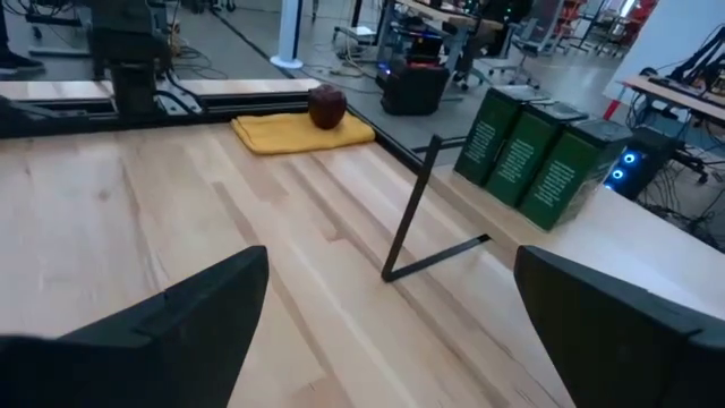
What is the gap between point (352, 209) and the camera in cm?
50.9

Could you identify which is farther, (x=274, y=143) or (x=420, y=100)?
(x=420, y=100)

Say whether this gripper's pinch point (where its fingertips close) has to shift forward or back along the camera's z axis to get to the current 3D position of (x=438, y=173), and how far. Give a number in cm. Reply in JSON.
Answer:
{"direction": "forward", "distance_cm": 21.3}

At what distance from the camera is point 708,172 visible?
9.058 ft

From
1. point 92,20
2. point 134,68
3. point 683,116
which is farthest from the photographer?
point 683,116

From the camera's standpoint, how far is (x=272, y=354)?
1.039ft

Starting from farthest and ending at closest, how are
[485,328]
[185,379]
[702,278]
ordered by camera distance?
[485,328] → [702,278] → [185,379]

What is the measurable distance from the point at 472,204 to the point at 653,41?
425.5 centimetres

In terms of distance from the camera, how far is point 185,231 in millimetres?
406

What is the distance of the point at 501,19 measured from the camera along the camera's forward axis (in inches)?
131.58

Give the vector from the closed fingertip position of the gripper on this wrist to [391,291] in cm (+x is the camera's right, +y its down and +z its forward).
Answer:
(2.2, 7.7, 29.5)

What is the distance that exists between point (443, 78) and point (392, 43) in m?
0.71

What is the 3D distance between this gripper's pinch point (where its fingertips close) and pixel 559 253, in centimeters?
21.0

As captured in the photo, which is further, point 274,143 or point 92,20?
point 274,143

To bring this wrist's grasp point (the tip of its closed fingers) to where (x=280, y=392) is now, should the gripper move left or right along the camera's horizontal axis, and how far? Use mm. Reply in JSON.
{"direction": "left", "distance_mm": 75}

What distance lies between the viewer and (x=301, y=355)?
0.32 metres

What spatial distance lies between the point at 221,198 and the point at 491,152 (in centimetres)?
32.7

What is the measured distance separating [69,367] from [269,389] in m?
0.28

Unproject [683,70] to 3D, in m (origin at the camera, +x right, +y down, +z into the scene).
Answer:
(2.361, -0.976, 2.683)

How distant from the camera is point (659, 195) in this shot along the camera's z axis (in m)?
2.69

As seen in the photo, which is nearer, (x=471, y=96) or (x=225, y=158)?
(x=225, y=158)

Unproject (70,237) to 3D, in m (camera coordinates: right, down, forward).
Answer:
(-0.291, 0.033, 0.366)

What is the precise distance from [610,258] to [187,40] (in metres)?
3.72

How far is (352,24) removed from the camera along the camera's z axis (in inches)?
160.67

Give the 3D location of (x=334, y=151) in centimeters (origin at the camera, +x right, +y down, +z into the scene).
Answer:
(-4.6, -8.9, 62.7)

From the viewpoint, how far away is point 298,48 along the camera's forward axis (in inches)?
143.93

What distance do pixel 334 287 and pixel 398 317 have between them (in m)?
0.07
